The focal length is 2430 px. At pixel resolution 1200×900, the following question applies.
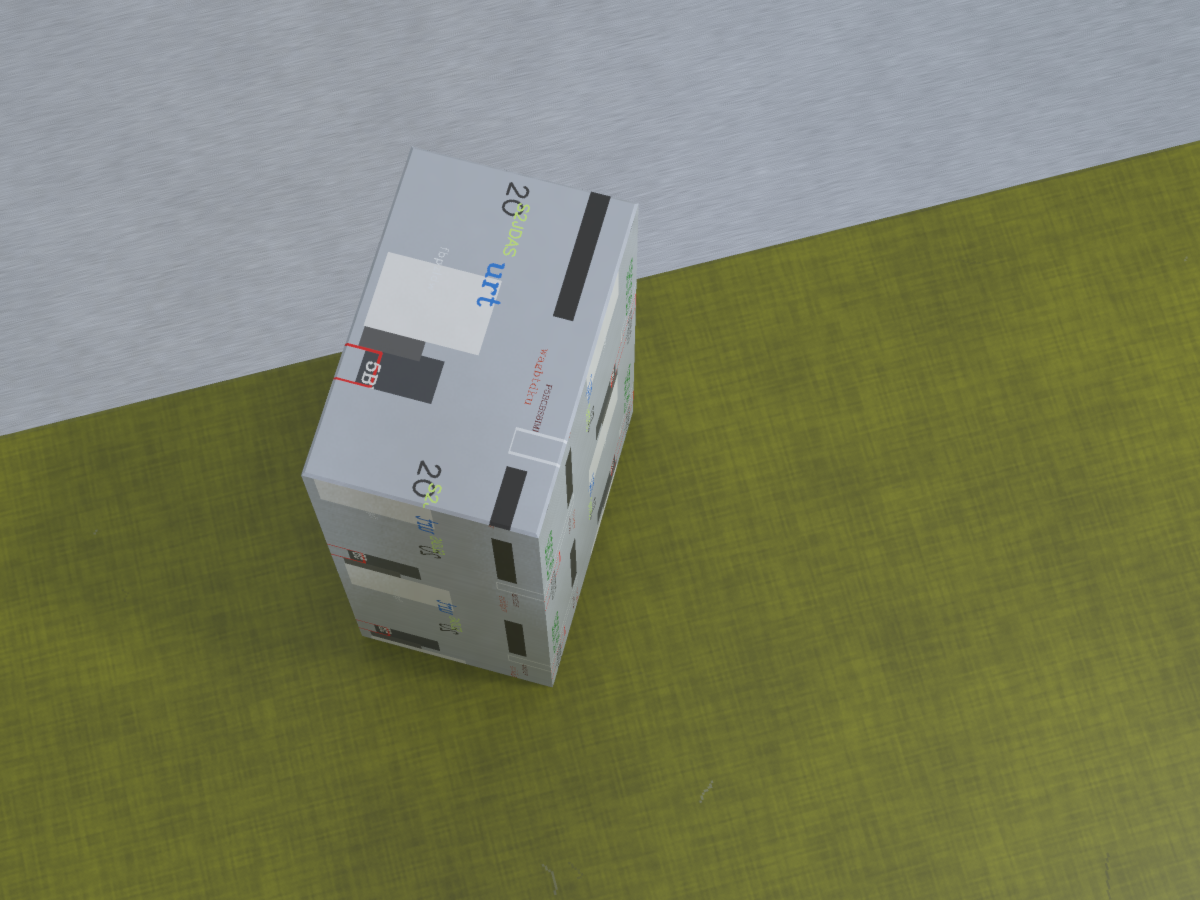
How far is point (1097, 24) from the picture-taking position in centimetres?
186.7

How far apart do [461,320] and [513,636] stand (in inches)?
4.66

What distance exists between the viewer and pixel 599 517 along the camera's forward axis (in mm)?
740

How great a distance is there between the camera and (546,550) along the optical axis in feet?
2.006

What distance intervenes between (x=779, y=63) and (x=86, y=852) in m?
1.247

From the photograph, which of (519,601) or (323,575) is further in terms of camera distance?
(323,575)

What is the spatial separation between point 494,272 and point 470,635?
134 millimetres

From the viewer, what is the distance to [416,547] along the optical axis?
624 mm

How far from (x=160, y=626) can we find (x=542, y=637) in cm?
13.3

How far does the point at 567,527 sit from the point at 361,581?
0.064 m

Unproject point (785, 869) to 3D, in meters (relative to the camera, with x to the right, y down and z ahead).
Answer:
(0.055, 0.124, 0.714)

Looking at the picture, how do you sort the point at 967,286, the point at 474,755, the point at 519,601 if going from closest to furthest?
the point at 519,601 < the point at 474,755 < the point at 967,286

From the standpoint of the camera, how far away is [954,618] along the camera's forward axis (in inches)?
29.10

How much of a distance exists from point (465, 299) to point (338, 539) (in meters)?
0.078

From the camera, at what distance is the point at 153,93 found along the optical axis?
1.850 m

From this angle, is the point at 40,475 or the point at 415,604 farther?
the point at 40,475

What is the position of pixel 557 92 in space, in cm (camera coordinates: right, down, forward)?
(-3.2, -27.3, 184.9)

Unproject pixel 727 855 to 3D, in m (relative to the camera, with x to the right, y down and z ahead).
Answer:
(0.038, 0.120, 0.716)

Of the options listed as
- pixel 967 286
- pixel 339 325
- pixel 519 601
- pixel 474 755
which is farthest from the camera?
pixel 339 325

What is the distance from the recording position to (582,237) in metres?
0.611

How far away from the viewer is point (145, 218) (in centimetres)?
181.6

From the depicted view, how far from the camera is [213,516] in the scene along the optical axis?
2.463 feet

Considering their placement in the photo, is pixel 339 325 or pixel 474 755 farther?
pixel 339 325
